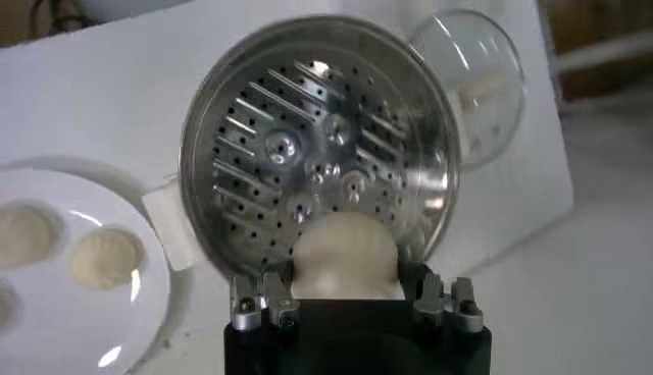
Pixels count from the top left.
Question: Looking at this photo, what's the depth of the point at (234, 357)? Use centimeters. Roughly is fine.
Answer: About 13 centimeters.

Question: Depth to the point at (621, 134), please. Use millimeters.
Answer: Looks like 985 millimeters.

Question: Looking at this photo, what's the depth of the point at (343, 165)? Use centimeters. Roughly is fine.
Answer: 41 centimeters from the camera.

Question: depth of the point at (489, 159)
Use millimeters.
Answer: The camera is 652 millimeters from the point at (489, 159).

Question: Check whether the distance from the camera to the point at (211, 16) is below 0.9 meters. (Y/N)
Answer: Y

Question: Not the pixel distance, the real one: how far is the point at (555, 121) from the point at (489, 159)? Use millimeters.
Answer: I get 191 millimeters.

